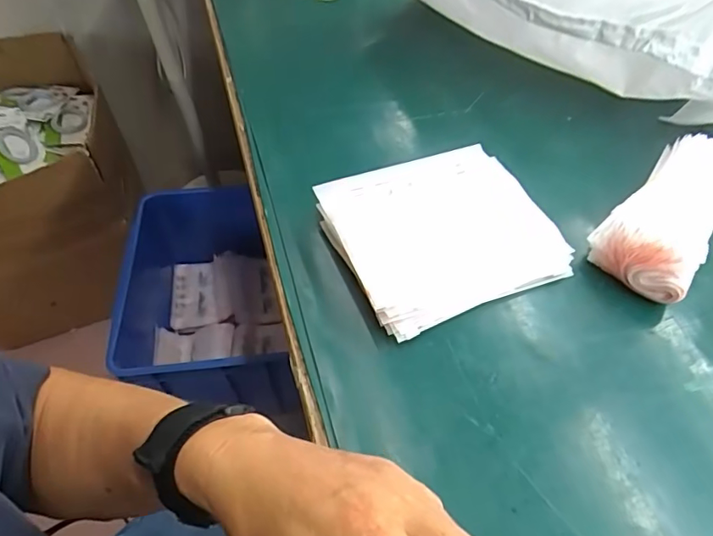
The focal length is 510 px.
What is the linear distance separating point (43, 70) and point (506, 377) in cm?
133.7

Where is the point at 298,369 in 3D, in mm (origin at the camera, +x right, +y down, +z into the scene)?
(-48, 83, 414)

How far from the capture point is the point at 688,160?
51.3cm

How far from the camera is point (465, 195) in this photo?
512 mm

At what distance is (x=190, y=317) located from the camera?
4.231 ft

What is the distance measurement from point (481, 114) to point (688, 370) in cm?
37.5

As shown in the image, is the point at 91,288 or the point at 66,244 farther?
the point at 91,288

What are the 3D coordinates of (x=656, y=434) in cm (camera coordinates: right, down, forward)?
(22.7, 12.6, 37.7)

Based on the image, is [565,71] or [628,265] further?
[565,71]

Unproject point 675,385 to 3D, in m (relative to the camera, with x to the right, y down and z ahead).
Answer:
(0.257, 0.095, 0.403)

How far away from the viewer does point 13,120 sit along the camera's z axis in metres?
1.144

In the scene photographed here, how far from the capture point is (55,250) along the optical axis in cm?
109.1

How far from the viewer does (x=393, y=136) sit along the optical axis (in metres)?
0.598

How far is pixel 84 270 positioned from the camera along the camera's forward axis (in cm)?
116.7

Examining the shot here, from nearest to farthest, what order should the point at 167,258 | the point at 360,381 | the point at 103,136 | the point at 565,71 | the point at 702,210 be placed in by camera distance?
the point at 360,381 < the point at 702,210 < the point at 565,71 < the point at 103,136 < the point at 167,258

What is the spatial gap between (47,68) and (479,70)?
3.619 feet

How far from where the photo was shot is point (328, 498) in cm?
22.4

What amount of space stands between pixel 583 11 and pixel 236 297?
100.6 cm

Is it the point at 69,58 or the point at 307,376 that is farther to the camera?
the point at 69,58

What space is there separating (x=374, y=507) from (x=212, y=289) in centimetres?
117.7

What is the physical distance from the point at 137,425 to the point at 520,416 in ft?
0.891

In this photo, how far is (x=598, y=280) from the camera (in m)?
0.479

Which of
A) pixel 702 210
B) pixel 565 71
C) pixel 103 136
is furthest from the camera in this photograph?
pixel 103 136
